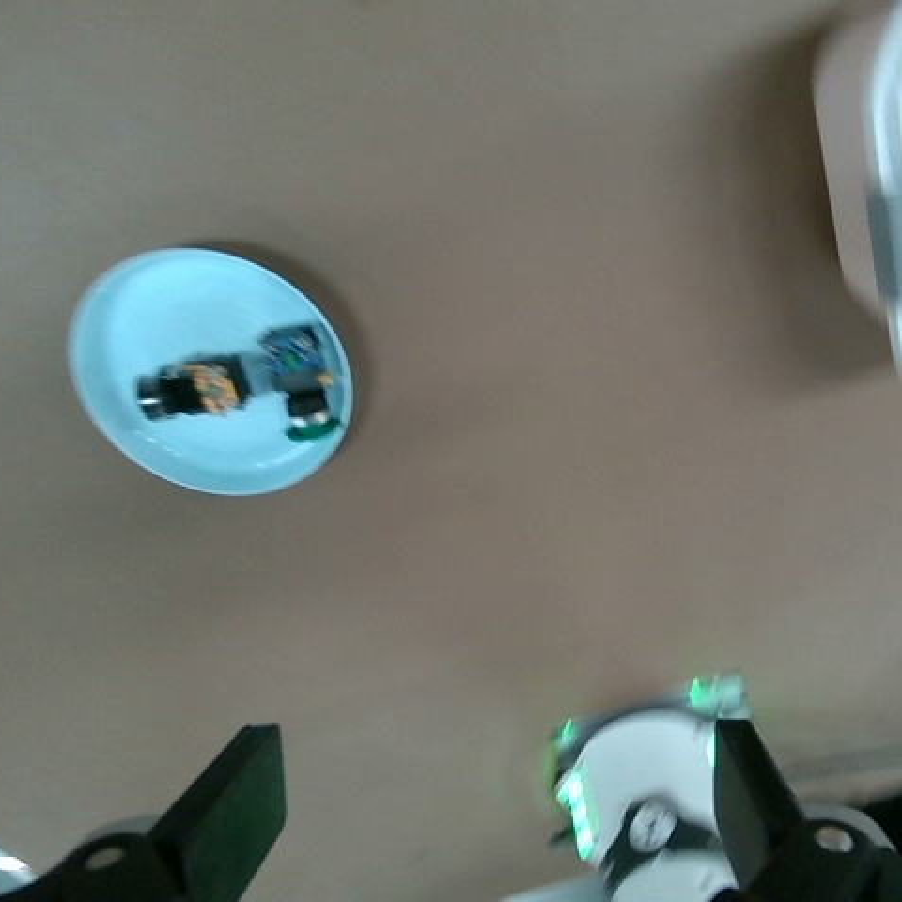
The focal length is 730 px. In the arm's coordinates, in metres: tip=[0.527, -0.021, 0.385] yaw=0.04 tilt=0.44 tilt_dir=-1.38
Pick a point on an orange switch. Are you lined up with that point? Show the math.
Orange switch: pixel (205, 389)
Where the gripper would land: (489, 266)
Gap right in the picture: about -0.200 m
Gap up in the picture: about -0.067 m
Picture right, in the arm's axes = (cos(yaw), sin(yaw)) = (cos(0.04), sin(0.04)) = (0.999, 0.040)
Picture up, in the arm's axes = (-sin(yaw), cos(yaw)) = (-0.040, 0.999)
Move = gap right * picture right + gap up * picture up = -0.200 * (0.999, 0.040) + (-0.067) * (-0.040, 0.999) = (-0.197, -0.075) m
New position = tip + move = (0.527, -0.021) + (-0.197, -0.075) = (0.330, -0.096) m
Distance to move = sqrt((-0.197)^2 + (-0.075)^2) = 0.211 m
Lined up (within 0.02 m)? 0.211 >= 0.02, so no
